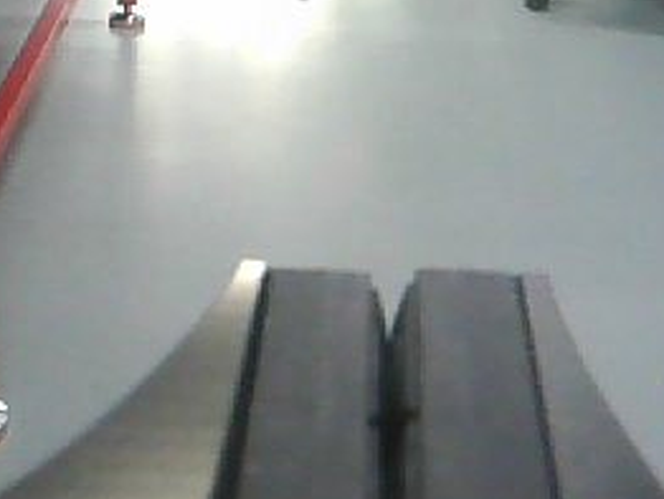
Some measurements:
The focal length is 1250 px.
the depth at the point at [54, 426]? The depth of the point at [54, 426] is 149.5cm.
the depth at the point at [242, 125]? The depth of the point at [242, 125] is 221.7cm.
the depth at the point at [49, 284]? The depth of the point at [49, 284] is 176.1cm.
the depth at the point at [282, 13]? The depth of the point at [282, 13] is 269.2cm.
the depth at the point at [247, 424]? The depth of the point at [247, 424] is 9.2cm.
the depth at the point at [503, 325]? The depth of the point at [503, 325] is 11.4cm.
